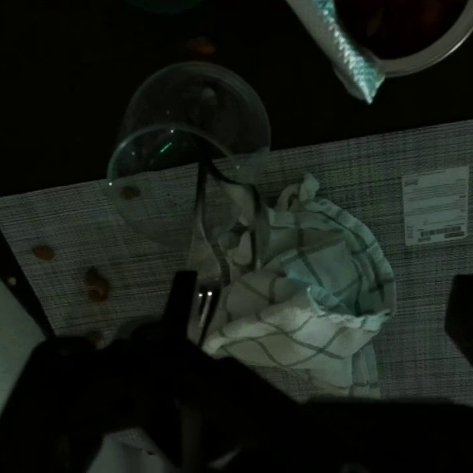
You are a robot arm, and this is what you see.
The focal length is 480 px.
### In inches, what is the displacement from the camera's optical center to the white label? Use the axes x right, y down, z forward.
(5.7, -1.4, 13.6)

